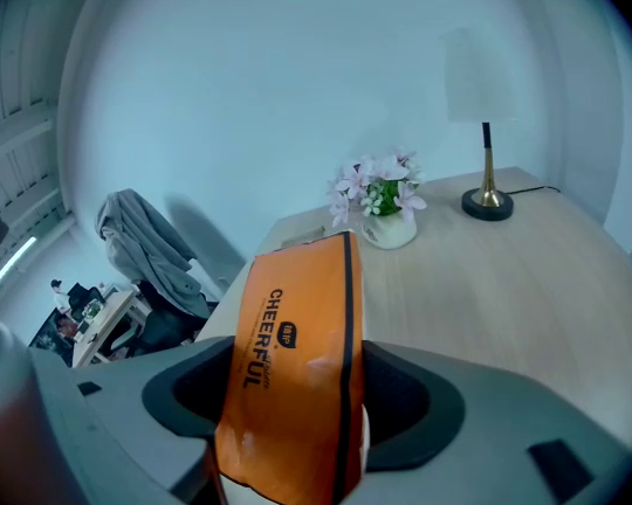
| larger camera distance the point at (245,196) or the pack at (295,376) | point at (245,196) |
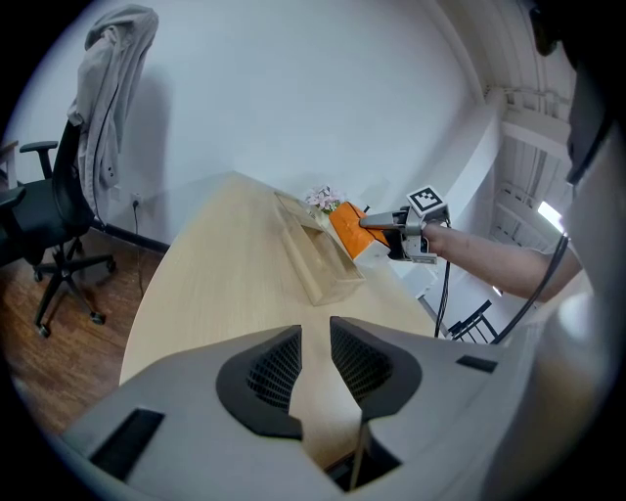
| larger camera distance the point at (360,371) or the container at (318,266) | container at (318,266) |
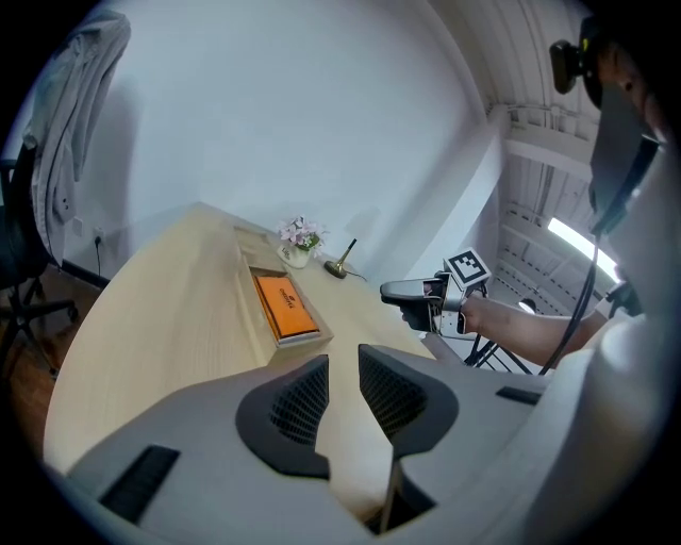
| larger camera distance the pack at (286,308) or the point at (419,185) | point at (419,185) |
